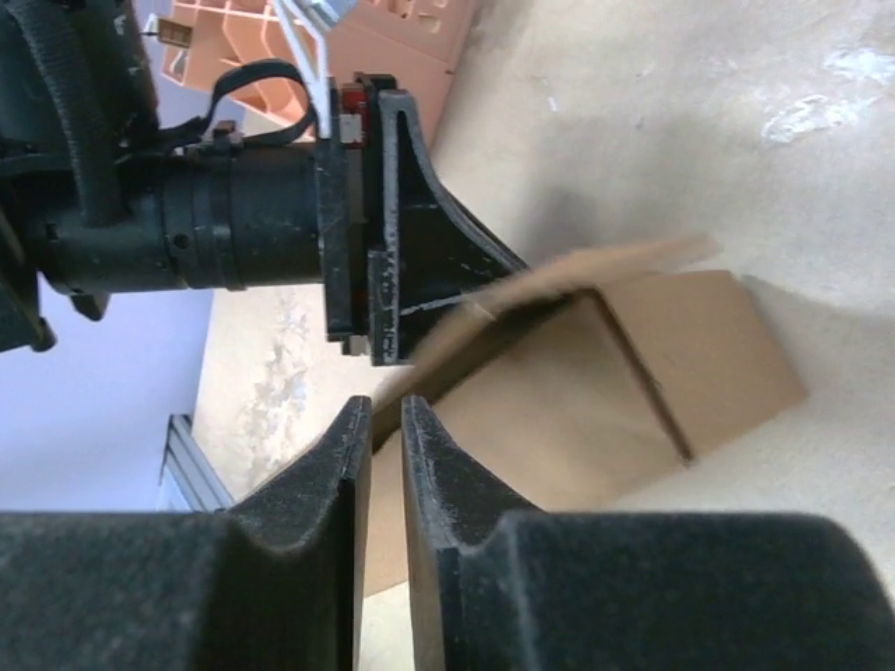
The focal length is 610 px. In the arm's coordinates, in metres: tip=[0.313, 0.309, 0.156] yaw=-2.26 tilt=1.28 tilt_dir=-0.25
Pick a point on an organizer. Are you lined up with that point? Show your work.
Organizer: at (399, 38)
Going straight down, the gripper lands at: (527, 412)
Offset right in the picture ≈ -0.119 m
Offset up in the picture ≈ 0.209 m
Picture right, in the arm's axes = (cos(yaw), sin(yaw)) = (cos(-2.26), sin(-2.26)) = (-0.636, -0.772)
Picture up, in the arm's axes = (-sin(yaw), cos(yaw)) = (0.772, -0.636)
Move = offset right × picture right + offset up × picture up = -0.119 × (-0.636, -0.772) + 0.209 × (0.772, -0.636) = (0.237, -0.041) m
Target = tip + move = (0.313, 0.309) + (0.237, -0.041) = (0.550, 0.268) m
Distance to move = √(0.237² + (-0.041)²) = 0.241 m
Lined up (within 0.02 m)? 0.241 ≥ 0.02, so no
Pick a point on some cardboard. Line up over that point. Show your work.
Cardboard: at (604, 364)
Going straight down, the gripper lands at: (527, 412)
Offset right in the picture ≈ 0.027 m
Offset up in the picture ≈ 0.012 m
Picture right, in the arm's axes = (cos(yaw), sin(yaw)) = (cos(-2.26), sin(-2.26)) = (-0.636, -0.772)
Picture up, in the arm's axes = (-sin(yaw), cos(yaw)) = (0.772, -0.636)
Move = offset right × picture right + offset up × picture up = 0.027 × (-0.636, -0.772) + 0.012 × (0.772, -0.636) = (-0.008, -0.028) m
Target = tip + move = (0.313, 0.309) + (-0.008, -0.028) = (0.305, 0.281) m
Distance to move = √((-0.008)² + (-0.028)²) = 0.029 m
Lined up already (within 0.02 m)? 0.029 ≥ 0.02, so no
